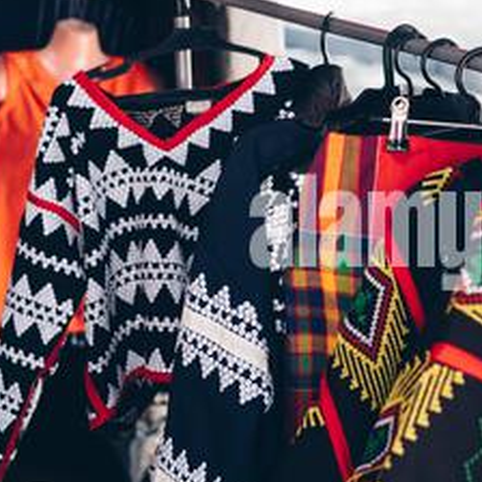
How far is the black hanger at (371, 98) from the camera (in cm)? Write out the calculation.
Edge pixels: (417, 29), (348, 132)
Real size ≈ 14.4 cm
Size in the image = √((417 − 348)² + (132 − 29)²) = 124 px
Focal length ≈ 1110 px
Distance from the camera = focal length × real size / size in the image = 1110 × 14.4 / 124 = 128.9 cm
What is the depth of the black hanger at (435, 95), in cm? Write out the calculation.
Edge pixels: (444, 38), (444, 123)
Real size ≈ 10.1 cm
Size in the image = 123 − 38 = 85 px
Distance from the camera = focal length × real size / size in the image = 1110 × 10.1 / 85 = 131.9 cm
